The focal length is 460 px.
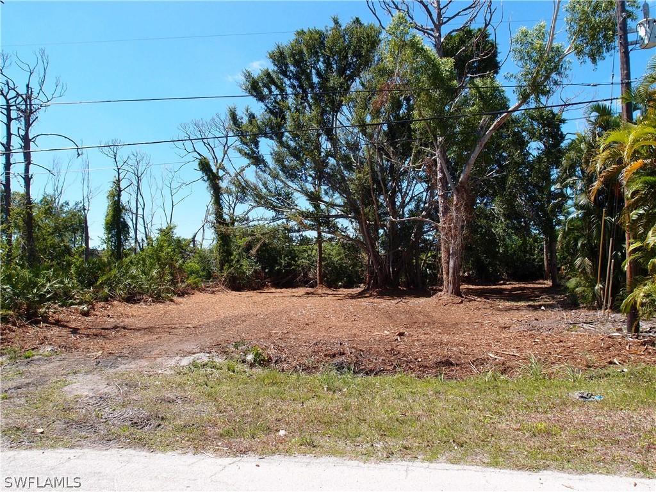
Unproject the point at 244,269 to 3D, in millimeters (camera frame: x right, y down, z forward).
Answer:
(-4762, 1332, 26266)

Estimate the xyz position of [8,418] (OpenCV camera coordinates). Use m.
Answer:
(-3.65, 1.96, 5.25)

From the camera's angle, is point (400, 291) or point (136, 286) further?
point (400, 291)

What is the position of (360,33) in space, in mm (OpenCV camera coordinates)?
(1563, -10261, 22281)

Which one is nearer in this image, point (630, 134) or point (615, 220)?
point (630, 134)

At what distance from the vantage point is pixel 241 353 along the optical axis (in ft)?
26.2

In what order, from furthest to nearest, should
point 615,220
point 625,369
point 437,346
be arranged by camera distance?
point 615,220 > point 437,346 > point 625,369

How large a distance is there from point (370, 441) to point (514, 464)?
1.32 meters

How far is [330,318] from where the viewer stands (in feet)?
41.7

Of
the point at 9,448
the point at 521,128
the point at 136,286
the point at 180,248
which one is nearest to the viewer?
the point at 9,448

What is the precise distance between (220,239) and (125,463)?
890 inches

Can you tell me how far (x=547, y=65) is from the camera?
14.0m

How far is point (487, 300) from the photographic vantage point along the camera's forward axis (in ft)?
56.3

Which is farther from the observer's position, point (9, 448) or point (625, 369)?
point (625, 369)

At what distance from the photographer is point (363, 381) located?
21.9 feet

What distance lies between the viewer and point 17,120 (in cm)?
1530

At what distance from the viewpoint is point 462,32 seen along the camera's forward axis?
19.0 metres

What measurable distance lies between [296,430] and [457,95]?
1384cm

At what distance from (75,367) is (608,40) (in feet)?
49.5

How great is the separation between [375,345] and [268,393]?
117 inches

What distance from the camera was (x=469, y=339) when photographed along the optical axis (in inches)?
371

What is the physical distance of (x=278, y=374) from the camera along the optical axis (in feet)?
22.9

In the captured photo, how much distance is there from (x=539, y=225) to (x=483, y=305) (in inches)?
326
